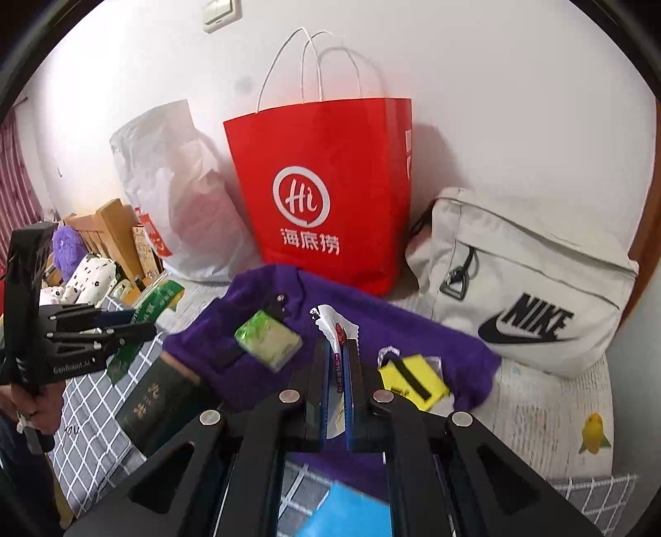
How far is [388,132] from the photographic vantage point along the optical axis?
0.221m

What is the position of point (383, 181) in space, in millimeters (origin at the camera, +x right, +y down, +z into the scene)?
(50, -105, 252)

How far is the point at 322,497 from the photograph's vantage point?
0.181 metres

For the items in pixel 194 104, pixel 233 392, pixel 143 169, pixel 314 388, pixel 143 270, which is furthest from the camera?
pixel 143 270

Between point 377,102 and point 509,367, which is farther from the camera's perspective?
point 509,367

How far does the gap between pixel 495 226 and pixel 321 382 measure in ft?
0.842

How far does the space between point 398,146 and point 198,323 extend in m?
0.342

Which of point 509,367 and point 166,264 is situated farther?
point 166,264

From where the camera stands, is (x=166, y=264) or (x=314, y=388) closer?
(x=314, y=388)

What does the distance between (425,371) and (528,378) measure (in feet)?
0.519

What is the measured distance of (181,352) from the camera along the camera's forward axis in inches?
10.54

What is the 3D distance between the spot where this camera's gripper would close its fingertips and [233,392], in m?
0.188

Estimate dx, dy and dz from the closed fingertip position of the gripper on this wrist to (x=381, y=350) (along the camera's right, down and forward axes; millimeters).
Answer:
(55, 50, 176)

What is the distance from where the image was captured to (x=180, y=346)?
28.1 centimetres

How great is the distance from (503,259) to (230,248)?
0.404m

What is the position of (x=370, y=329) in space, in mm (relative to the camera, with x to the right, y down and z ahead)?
(45, 63, 328)

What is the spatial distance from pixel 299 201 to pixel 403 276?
0.204m

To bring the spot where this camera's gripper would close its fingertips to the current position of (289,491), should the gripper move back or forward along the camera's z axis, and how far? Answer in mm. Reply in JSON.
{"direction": "forward", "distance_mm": 58}

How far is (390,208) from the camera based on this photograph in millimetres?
275

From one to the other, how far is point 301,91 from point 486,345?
0.448 metres

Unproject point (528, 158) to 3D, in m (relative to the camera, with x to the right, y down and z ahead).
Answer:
(0.281, -0.178, 0.259)

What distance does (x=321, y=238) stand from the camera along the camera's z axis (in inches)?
13.17

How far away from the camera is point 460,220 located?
0.864ft

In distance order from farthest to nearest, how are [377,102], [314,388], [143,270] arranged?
[143,270], [377,102], [314,388]

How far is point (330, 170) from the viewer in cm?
26.6

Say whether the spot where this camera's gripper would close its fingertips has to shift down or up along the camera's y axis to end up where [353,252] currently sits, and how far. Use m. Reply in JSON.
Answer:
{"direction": "up", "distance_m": 0.074}

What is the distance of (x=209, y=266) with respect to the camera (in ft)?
1.320
